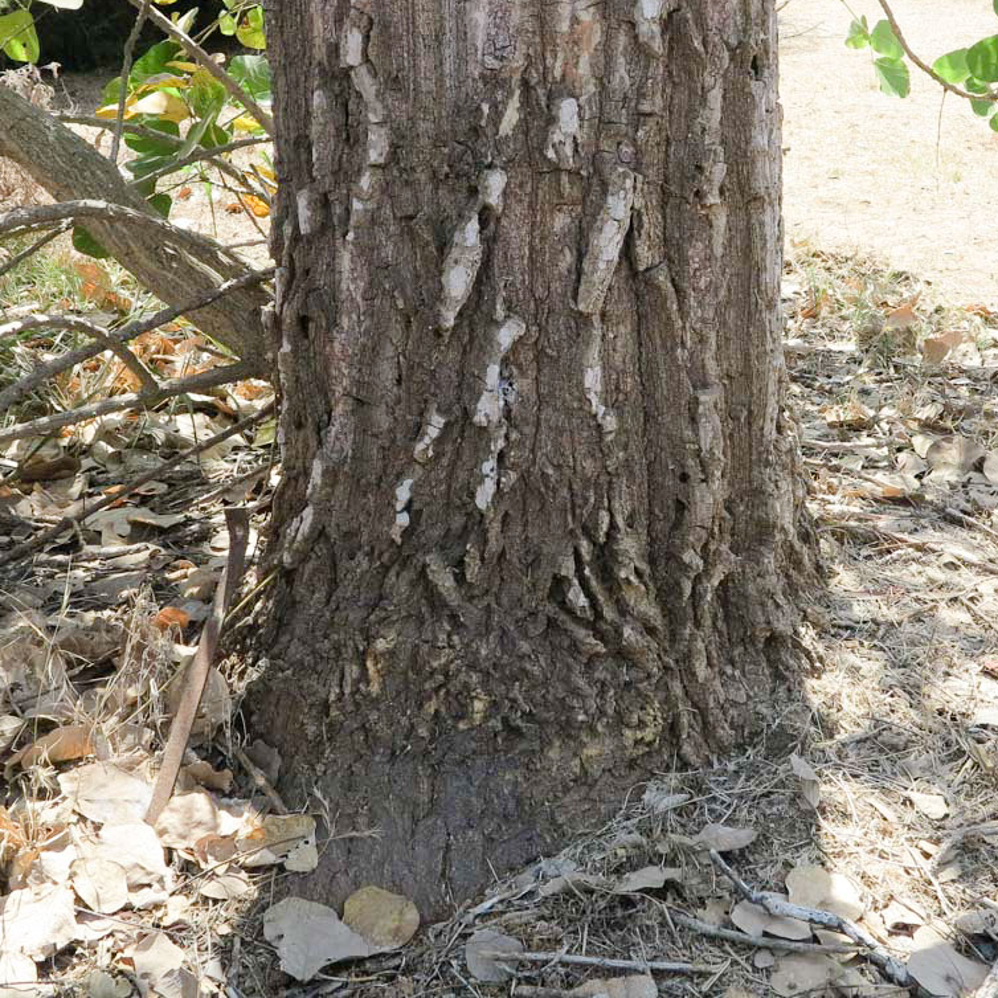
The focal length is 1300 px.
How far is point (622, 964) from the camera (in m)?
1.23
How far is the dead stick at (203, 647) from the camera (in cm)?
146.0
